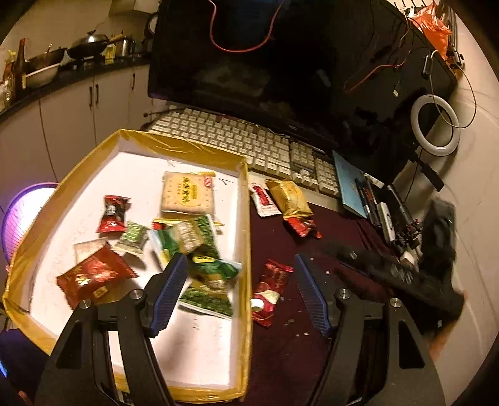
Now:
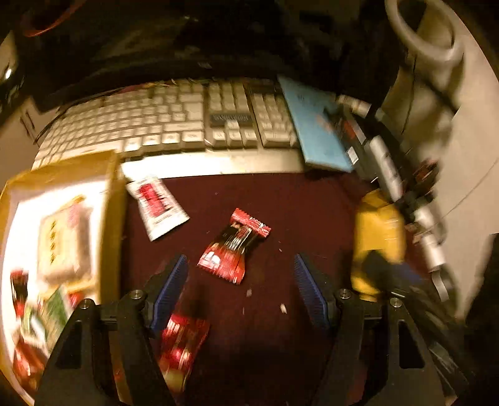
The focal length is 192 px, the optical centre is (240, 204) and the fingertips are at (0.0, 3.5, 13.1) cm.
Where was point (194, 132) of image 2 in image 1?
[285, 168]
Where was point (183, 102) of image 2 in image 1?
[277, 147]
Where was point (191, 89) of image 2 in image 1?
[281, 140]
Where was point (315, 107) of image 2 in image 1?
[350, 176]
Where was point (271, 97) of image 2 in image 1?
[327, 164]
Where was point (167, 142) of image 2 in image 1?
[270, 168]
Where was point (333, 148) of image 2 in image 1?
[358, 202]
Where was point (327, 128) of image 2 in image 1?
[355, 190]
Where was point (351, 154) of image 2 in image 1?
[367, 209]
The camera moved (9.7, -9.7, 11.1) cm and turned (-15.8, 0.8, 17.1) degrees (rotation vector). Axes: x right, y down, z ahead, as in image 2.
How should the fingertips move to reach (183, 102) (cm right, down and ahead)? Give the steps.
In image 1: (277, 147)
Lens distortion: too large to triangulate
Estimated depth ≈ 22.8 cm
Right of the camera ≈ -7.8 cm
Down from the camera ≈ -13.9 cm
Offset = (right, down, depth) - fingertips = (-7.8, -13.9, 22.8) - (0.0, 3.5, 13.1) = (-7.8, -17.4, 9.7) cm
Would closing now pinch that exact spot? no
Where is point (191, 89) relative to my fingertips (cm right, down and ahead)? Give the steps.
In image 1: (281, 140)
Lens distortion: too large to triangulate
Estimated depth ≈ 24.0 cm
Right of the camera ≈ -7.3 cm
Down from the camera ≈ -16.8 cm
Offset = (right, down, depth) - fingertips = (-7.3, -16.8, 24.0) - (0.0, 3.5, 13.1) = (-7.3, -20.3, 10.9) cm
Would closing now pinch that exact spot? no
